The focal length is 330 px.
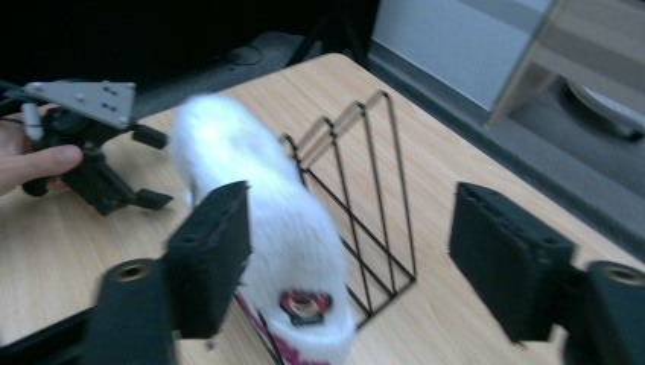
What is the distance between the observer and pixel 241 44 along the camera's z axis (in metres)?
1.62

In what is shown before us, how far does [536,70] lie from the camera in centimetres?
134.8

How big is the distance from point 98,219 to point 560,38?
141.4cm

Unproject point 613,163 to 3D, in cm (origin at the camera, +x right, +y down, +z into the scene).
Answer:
(120.5, -7.7, 135.5)

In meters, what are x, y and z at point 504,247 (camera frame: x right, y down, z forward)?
(0.041, 0.015, 0.073)

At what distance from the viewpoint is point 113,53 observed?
1.26 metres

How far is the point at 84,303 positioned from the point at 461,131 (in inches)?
57.18

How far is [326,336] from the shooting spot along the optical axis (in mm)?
237

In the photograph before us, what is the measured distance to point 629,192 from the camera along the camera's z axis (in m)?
1.25

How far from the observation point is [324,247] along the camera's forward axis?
202mm

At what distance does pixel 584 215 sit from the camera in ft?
3.85

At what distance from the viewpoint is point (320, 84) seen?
0.56 metres

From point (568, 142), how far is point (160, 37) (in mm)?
1775

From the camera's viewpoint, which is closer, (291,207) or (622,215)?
(291,207)

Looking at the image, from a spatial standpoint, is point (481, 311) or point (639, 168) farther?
point (639, 168)

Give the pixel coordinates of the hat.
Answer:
(251, 189)

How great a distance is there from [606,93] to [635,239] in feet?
1.66

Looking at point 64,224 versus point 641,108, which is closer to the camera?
point 64,224
